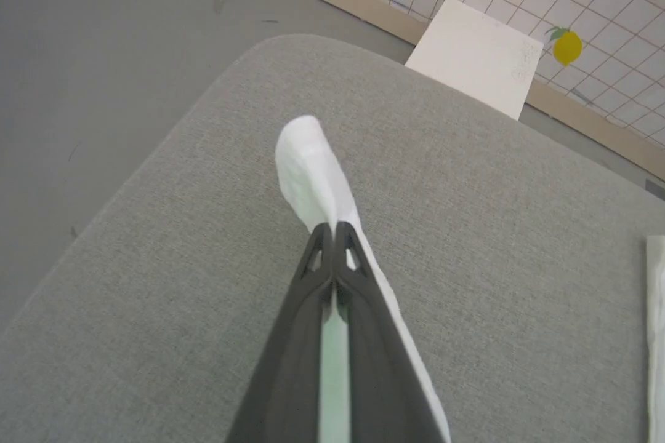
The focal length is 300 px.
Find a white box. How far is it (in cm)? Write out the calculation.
Location: (475, 56)
Edge pixels: (425, 30), (531, 81)
Apparent size = sqrt((531 - 425)^2 + (81 - 30)^2) = 118 px
True size: about 22.4 cm
Distance = focal length * true size / apparent size = 300 * 22.4 / 118 = 56.9 cm
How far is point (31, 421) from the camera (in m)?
0.156
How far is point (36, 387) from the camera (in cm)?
16.3
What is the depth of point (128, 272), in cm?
19.2
